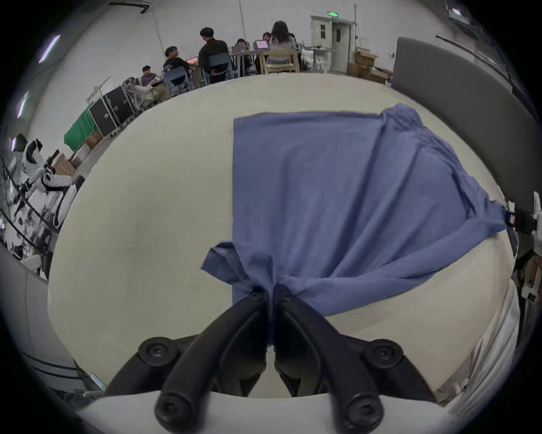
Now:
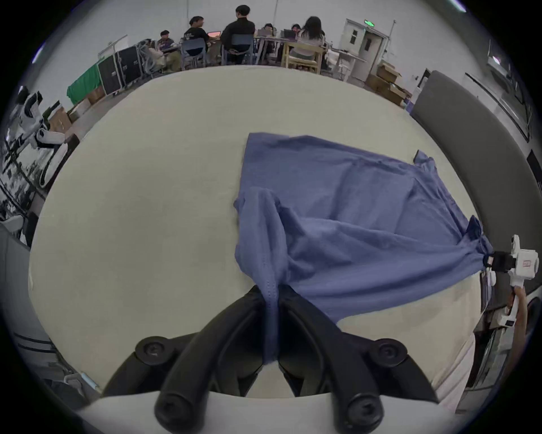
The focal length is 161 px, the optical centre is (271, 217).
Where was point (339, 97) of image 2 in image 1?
[318, 85]
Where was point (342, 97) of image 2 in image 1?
[321, 84]
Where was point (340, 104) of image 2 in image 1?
[319, 90]
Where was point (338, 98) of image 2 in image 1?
[318, 86]
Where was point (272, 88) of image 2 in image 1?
[254, 92]
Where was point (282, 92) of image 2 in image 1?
[264, 92]
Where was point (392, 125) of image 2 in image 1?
[376, 97]
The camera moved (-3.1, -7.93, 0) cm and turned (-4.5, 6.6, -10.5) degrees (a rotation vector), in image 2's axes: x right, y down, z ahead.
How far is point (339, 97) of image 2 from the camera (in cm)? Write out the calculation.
Match in image 1: (318, 85)
Lens distortion: too large to triangulate
Depth ~ 54.6 cm
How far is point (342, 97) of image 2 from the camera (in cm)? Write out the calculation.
Match in image 1: (321, 84)
Lens distortion: too large to triangulate
Depth ~ 55.6 cm
